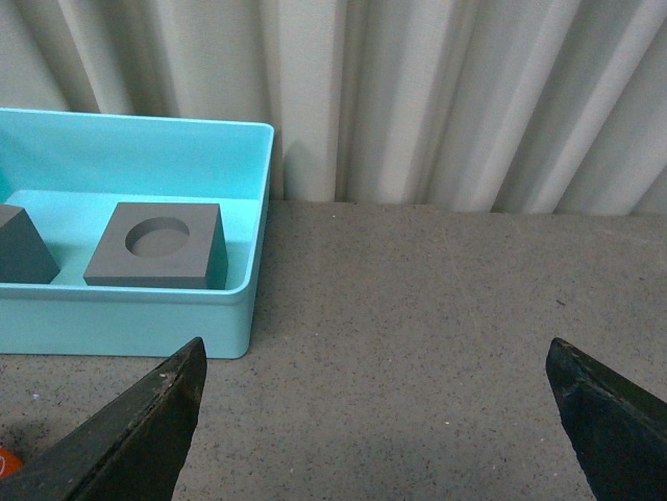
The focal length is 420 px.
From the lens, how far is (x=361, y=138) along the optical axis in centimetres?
51.0

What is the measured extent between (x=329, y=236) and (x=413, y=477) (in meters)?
0.266

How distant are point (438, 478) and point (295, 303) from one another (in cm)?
19.3

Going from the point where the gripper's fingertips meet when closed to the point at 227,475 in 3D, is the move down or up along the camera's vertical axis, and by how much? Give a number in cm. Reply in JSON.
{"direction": "down", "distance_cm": 13.2}

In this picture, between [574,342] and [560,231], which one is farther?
[560,231]

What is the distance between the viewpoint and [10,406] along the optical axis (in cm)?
31.2

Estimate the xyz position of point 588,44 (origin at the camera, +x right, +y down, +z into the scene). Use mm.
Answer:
(271, -226, 439)

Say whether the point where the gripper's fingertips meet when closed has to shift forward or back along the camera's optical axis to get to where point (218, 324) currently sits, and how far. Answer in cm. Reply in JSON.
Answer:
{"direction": "forward", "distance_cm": 20.9}

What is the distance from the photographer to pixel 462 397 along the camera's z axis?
347 millimetres

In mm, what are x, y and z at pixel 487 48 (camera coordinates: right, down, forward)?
(166, -225, 447)

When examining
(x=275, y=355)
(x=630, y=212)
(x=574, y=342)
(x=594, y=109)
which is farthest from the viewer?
(x=630, y=212)

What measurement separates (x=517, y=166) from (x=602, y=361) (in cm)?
27.3

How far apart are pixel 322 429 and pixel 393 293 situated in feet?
0.519

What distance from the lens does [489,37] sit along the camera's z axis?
43.8 cm

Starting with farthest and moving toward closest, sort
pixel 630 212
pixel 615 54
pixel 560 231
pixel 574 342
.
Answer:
pixel 630 212
pixel 560 231
pixel 615 54
pixel 574 342

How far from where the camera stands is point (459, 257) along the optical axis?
47.3 centimetres

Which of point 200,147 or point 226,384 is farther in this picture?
point 200,147

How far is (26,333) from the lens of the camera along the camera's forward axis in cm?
31.4

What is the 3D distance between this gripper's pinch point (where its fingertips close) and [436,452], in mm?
257

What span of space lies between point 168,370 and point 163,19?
0.417 metres

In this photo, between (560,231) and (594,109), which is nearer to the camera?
(594,109)

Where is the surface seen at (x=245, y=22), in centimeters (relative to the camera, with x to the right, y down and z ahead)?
(-8.9, -23.3, 41.1)

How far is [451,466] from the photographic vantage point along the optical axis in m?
0.306

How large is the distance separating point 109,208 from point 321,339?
302 mm

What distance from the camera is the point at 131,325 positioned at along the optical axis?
308 mm

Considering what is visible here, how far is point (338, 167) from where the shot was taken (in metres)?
0.523

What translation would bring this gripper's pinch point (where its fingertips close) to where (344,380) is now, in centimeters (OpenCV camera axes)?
(0.1, 8.2, 24.9)
